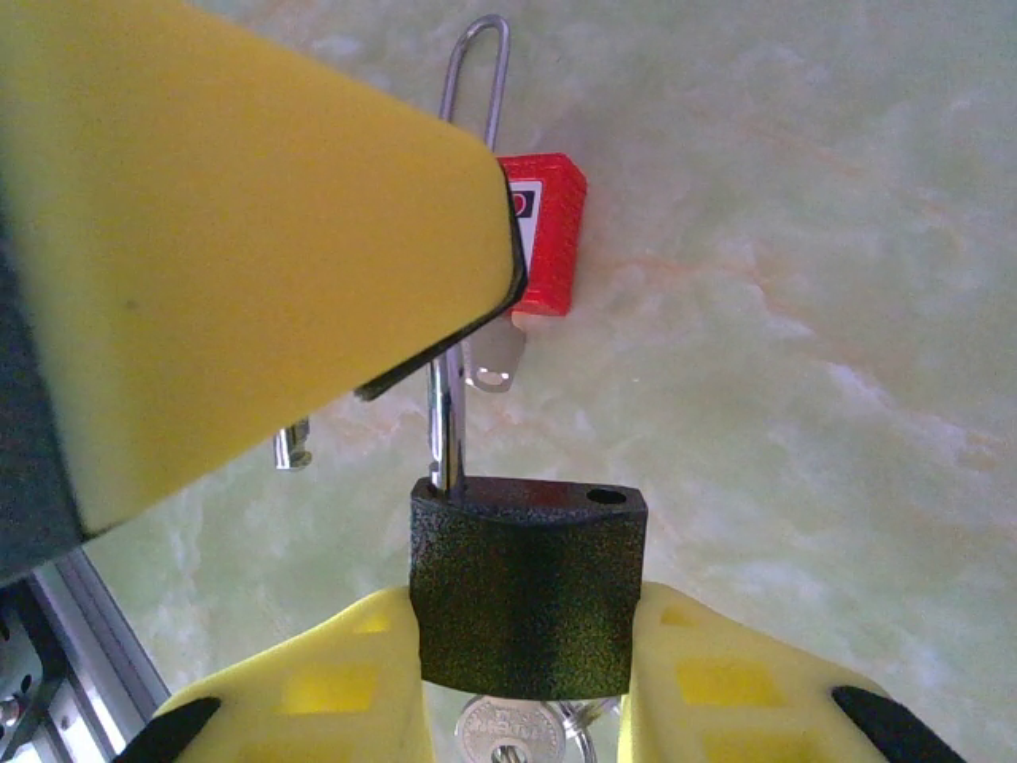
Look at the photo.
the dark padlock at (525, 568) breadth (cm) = 3.1
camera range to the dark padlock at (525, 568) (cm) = 8.0
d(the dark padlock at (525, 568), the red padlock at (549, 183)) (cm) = 12.9
